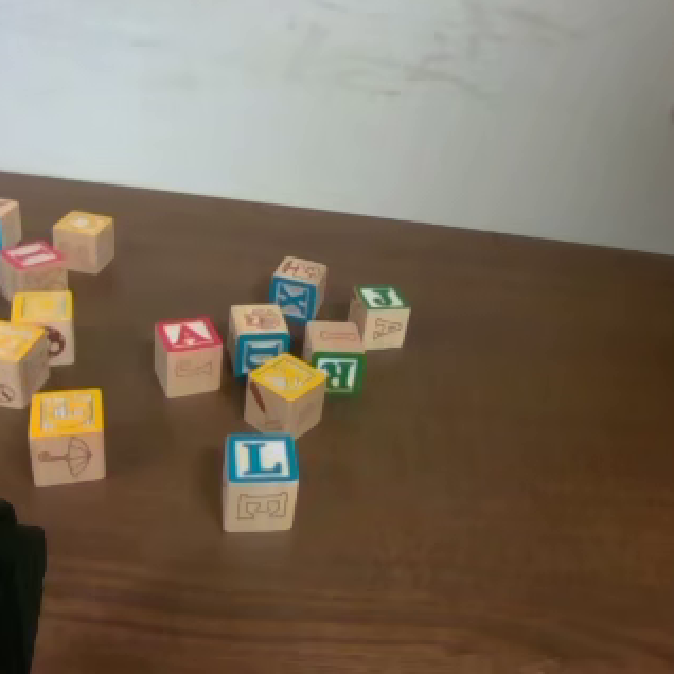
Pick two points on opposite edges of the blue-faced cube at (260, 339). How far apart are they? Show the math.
Real size ~ 3.4 cm
Edges: (227, 342), (288, 337)
Size in the image = sqrt((288 - 227)**2 + (342 - 337)**2) = 61 px
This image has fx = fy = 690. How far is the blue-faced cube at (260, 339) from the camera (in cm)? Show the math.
Depth = focal length * real size / size in the image = 690 * 3.4 / 61 = 38.5 cm
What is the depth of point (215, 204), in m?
0.61
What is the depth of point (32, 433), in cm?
29.5
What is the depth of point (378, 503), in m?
0.33
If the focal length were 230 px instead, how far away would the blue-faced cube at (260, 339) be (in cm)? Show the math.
Depth = focal length * real size / size in the image = 230 * 3.4 / 61 = 12.8 cm
